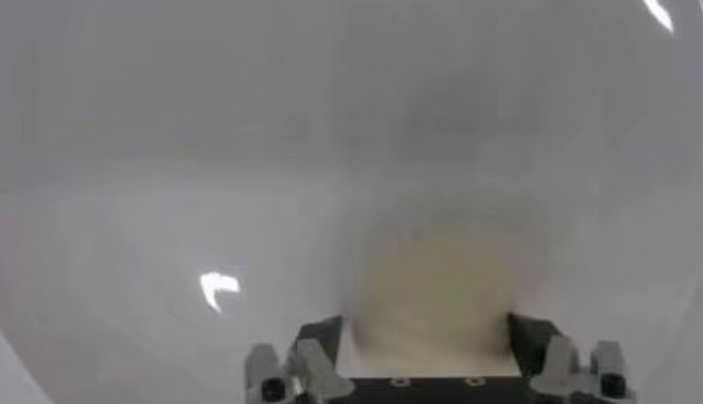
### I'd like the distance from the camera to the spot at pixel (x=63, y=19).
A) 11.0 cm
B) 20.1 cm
B)

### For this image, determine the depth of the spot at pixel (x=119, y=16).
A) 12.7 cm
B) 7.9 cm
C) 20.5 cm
C)

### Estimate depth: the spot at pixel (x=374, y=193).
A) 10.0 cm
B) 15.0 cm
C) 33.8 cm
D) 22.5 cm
D)

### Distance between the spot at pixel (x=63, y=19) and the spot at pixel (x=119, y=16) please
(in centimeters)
1.9 cm

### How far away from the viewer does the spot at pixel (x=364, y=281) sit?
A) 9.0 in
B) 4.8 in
A)

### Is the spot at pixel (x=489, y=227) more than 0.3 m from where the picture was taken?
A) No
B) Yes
A)

